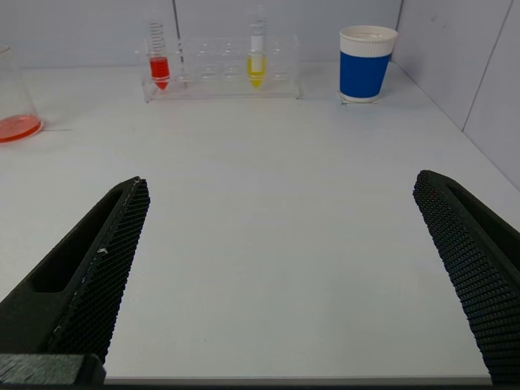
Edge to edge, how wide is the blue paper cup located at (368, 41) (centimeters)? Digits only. 6
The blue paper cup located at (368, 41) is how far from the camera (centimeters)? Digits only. 45
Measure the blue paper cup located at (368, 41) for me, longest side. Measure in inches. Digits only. 4
